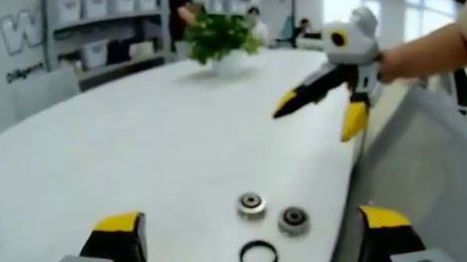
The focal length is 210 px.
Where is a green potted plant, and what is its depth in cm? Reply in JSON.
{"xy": [217, 39], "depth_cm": 86.5}
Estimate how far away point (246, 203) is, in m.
0.272
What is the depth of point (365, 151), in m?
0.359
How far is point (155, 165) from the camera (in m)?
0.376
